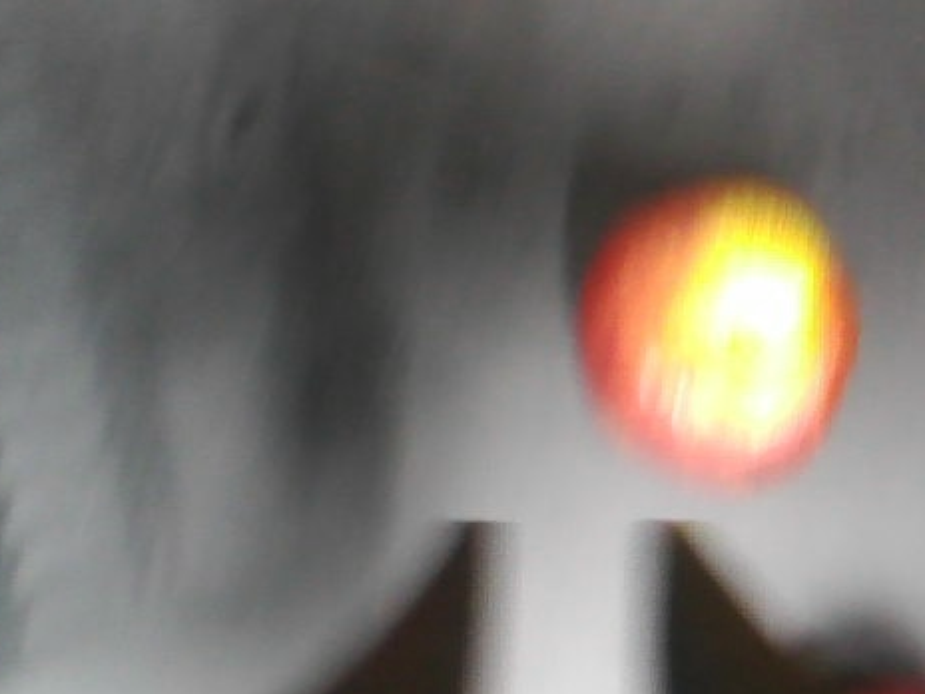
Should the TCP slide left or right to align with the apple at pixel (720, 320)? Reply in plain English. To bring the tool in line with the apple at pixel (720, 320), nudge it right.
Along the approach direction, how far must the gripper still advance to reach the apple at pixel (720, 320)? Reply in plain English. Ignoring sideways offset, the apple at pixel (720, 320) is ahead of the fingertips along the tool axis by 0.133 meters.
